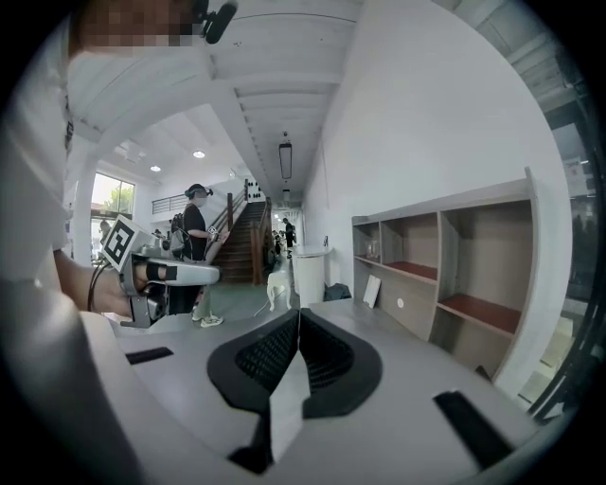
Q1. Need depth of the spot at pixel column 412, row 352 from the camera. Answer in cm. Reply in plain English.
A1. In camera coordinates, the spot at pixel column 412, row 352 has a depth of 41.2 centimetres.

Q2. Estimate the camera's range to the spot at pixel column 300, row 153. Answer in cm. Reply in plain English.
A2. From where the picture was taken, the spot at pixel column 300, row 153 is about 274.7 centimetres away.

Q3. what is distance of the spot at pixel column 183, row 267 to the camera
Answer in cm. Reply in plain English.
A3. Along the camera's viewing axis, the spot at pixel column 183, row 267 is 15.2 centimetres out.

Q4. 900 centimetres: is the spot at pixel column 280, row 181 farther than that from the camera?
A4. No

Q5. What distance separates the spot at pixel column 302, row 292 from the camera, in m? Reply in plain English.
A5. The distance between the lens and the spot at pixel column 302, row 292 is 1.533 metres.

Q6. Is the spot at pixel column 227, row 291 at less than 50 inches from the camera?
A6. No

